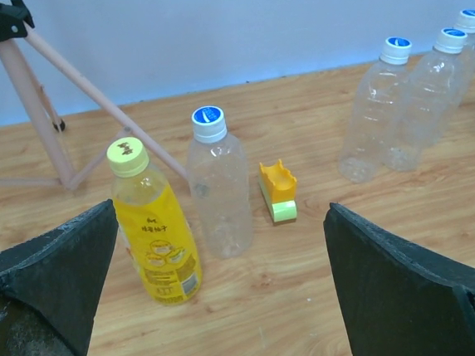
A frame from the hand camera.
> Treating the picture as a map oriented with north at the top, which is further south: the yellow cap at (x=128, y=157) or the yellow bottle at (x=154, y=231)?
The yellow bottle.
> Were the photo printed and hung upside down on a wall, which of the yellow cap at (x=128, y=157) or the yellow bottle at (x=154, y=231) would be seen nearer the floor?
The yellow cap.
